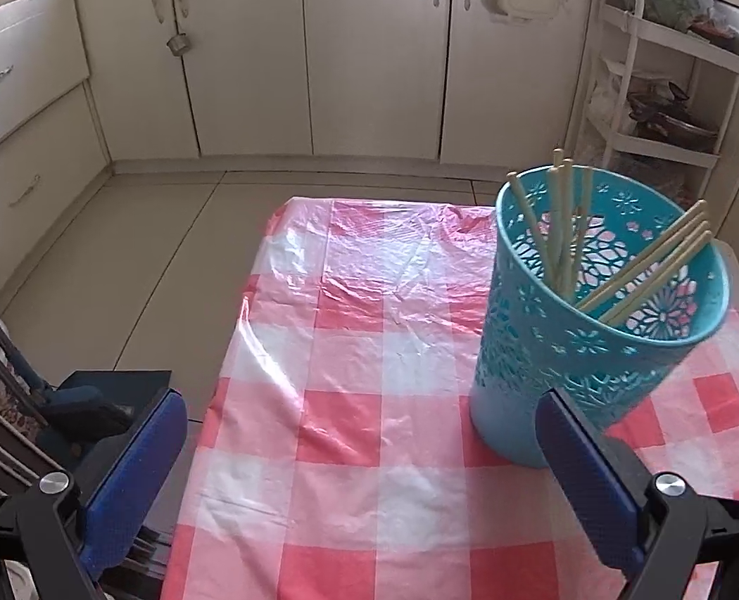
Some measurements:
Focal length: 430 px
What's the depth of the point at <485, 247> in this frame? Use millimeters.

roughly 412 mm

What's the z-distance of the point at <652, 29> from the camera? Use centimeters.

roughly 61.8 cm

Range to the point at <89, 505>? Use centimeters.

roughly 6.3 cm

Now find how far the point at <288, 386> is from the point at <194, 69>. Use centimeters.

roughly 109.6 cm

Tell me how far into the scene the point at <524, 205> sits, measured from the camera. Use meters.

roughly 0.207 m

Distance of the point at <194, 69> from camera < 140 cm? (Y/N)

Y

